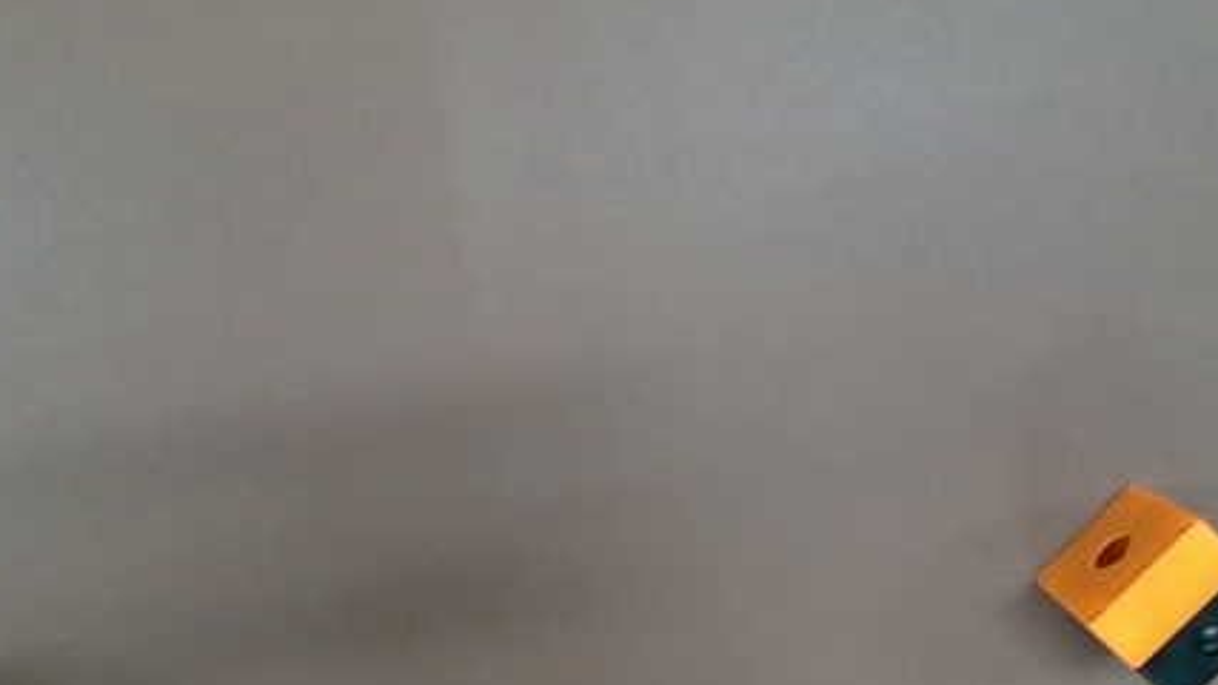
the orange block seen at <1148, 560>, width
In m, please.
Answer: 0.071 metres
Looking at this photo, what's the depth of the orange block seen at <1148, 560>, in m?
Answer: 0.519 metres
